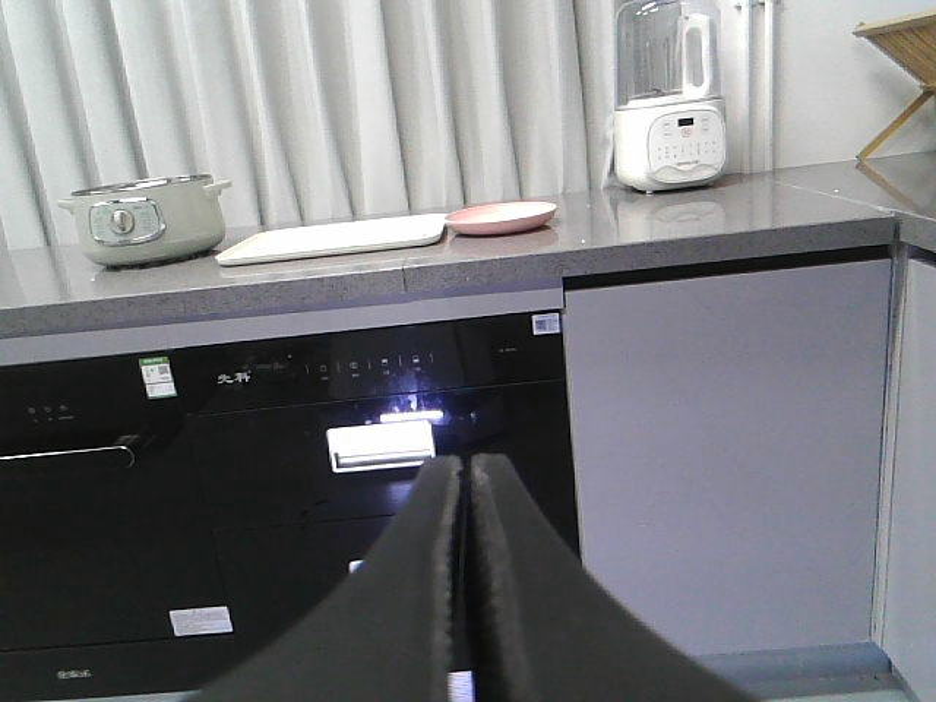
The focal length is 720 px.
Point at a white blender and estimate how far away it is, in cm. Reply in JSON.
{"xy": [670, 103], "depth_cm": 139.2}
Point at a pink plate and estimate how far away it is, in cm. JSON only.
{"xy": [505, 218], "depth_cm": 128.5}
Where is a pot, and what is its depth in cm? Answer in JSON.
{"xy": [148, 220], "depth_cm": 123.1}
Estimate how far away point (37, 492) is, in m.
1.160
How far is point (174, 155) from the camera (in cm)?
164.8
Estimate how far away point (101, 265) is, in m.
1.327
